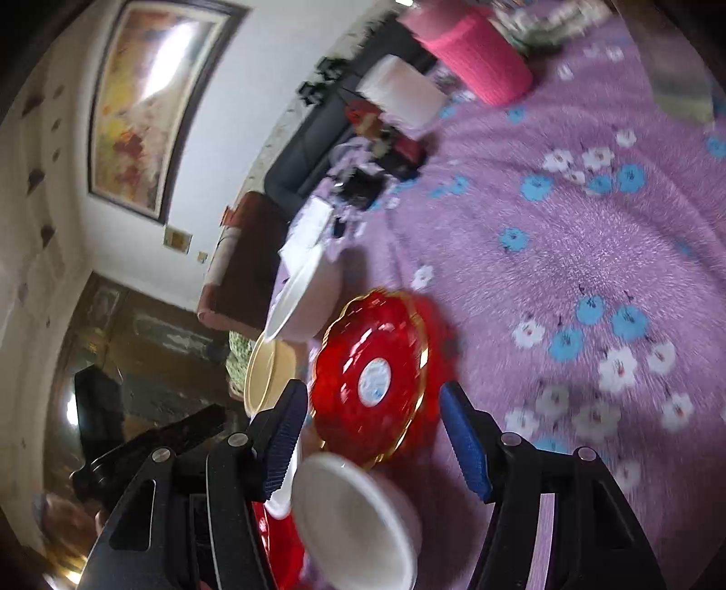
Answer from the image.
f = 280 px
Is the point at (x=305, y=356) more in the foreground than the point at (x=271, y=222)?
Yes.
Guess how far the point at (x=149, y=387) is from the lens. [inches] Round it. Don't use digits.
Ninety-two inches.
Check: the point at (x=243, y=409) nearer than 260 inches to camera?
Yes.
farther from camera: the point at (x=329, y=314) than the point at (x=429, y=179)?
Yes.
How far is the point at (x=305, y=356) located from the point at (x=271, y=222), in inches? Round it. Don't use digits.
Sixty-four inches.
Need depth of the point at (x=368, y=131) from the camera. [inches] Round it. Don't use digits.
Ten inches.
